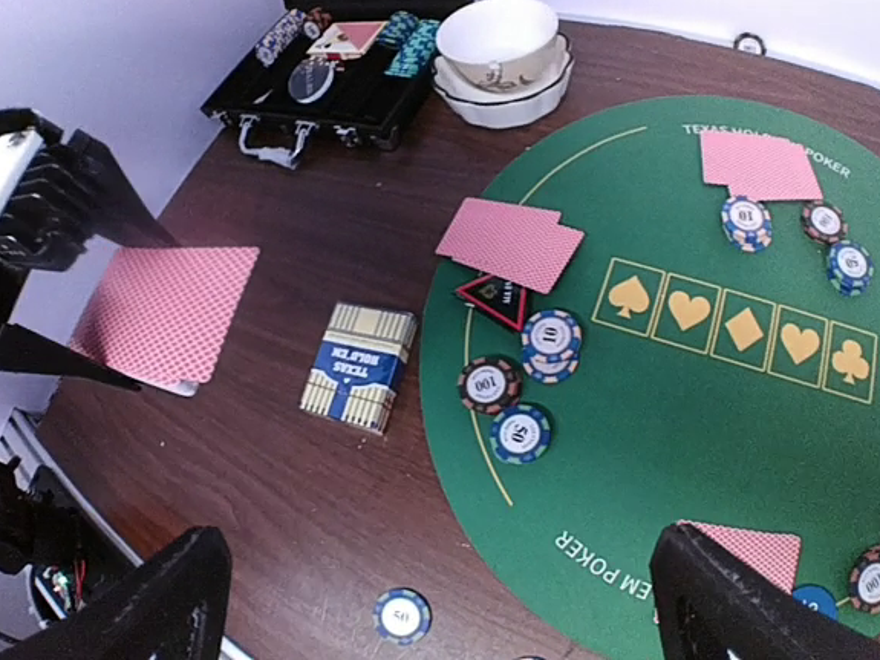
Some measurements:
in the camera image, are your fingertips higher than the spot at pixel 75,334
No
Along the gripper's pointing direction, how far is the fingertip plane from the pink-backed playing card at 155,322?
0.118 m
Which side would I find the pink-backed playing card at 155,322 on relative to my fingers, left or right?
Left
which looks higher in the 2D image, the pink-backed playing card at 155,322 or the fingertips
The pink-backed playing card at 155,322
